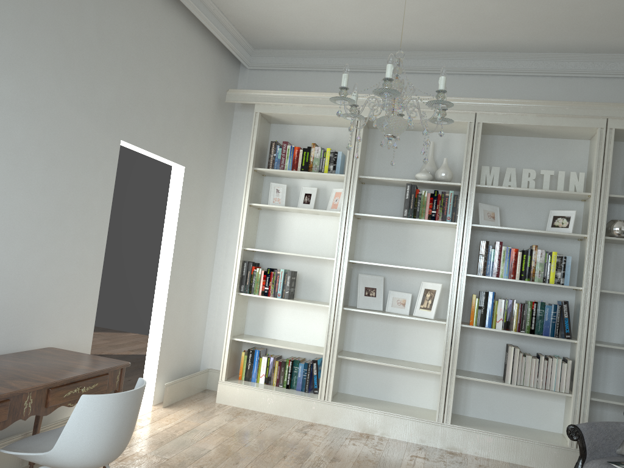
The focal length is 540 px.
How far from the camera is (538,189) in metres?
4.28

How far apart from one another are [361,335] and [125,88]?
2.83m

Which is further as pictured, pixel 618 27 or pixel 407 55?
pixel 407 55

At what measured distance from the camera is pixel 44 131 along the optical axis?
3.03 metres

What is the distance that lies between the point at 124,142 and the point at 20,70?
0.99 m

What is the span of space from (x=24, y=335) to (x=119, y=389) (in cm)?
65

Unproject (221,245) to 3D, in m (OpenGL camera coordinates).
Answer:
(-0.89, -0.11, -5.30)

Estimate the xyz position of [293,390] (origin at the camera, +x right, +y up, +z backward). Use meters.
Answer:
(-0.16, -1.37, -4.75)

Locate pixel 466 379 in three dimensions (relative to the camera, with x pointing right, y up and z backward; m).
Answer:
(1.32, -1.25, -4.61)

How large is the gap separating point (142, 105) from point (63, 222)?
1.11m

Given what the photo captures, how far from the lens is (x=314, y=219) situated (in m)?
5.08

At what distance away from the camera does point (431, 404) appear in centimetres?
467

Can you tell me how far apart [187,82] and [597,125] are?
10.7 ft

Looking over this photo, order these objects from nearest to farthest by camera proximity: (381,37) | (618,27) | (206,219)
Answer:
(618,27)
(381,37)
(206,219)

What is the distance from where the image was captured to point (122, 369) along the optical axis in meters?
2.92

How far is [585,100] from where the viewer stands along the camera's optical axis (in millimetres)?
4561

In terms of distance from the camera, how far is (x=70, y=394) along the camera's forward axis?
8.26ft

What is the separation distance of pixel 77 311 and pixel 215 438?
1322 millimetres

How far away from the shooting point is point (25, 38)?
284 cm

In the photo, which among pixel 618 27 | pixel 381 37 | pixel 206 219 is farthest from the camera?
pixel 206 219

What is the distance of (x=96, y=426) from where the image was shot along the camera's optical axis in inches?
83.9

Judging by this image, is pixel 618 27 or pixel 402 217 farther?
pixel 402 217
